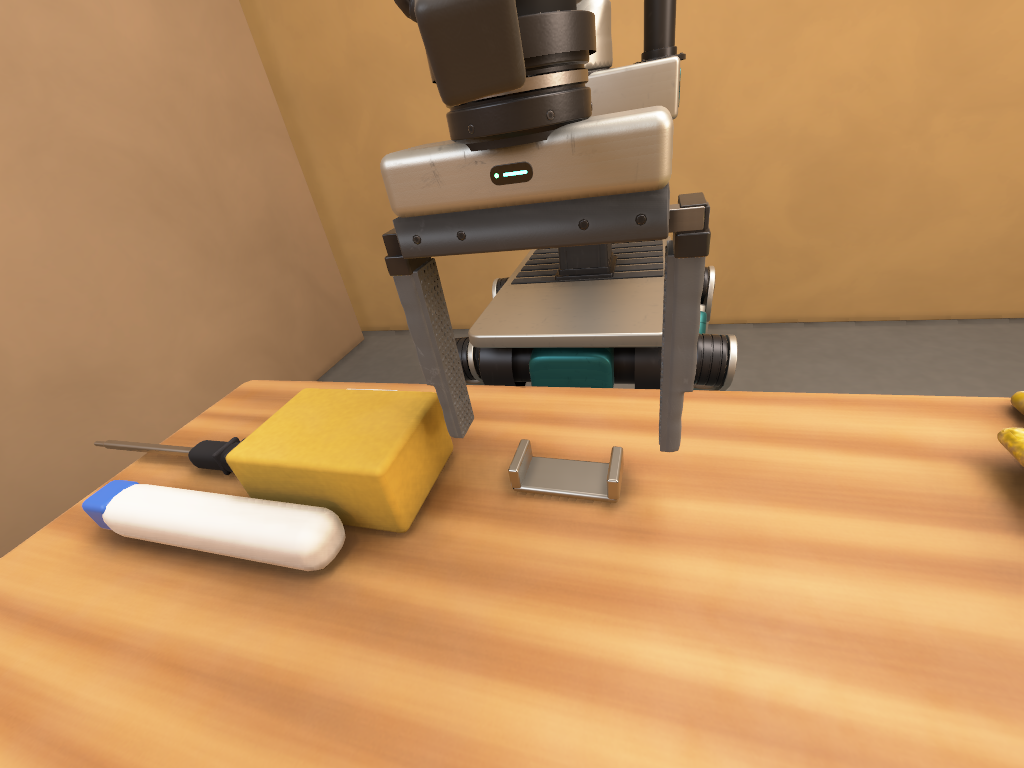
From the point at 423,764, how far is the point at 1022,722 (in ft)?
0.791

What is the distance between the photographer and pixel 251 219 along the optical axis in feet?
5.712

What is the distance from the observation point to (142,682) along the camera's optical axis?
23.7cm

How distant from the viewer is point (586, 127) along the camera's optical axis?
0.171 metres

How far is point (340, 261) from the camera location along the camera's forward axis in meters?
2.322

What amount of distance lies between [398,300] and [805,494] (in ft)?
7.527

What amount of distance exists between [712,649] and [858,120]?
1.933 m

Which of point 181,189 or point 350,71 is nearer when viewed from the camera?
point 181,189

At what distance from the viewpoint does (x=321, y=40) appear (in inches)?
69.40

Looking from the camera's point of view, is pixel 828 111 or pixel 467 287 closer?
pixel 828 111

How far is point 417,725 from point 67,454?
1.559m

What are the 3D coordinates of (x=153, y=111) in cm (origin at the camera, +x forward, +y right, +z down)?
(139.4, -115.1, -87.5)

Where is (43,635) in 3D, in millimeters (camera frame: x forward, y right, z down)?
(272, -294, 158)

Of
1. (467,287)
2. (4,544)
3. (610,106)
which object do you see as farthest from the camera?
(467,287)

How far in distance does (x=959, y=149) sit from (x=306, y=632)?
7.175 feet

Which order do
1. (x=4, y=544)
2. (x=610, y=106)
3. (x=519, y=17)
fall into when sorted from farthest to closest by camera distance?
(x=4, y=544)
(x=610, y=106)
(x=519, y=17)

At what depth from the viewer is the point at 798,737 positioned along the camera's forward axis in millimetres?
177

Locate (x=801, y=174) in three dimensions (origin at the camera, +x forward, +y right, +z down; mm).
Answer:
(1583, 1054, -763)

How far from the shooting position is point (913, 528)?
9.62 inches

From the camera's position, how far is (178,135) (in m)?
1.469

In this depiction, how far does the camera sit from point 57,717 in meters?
0.229

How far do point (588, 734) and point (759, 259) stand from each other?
1976 mm

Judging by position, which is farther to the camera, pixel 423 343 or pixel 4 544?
pixel 4 544
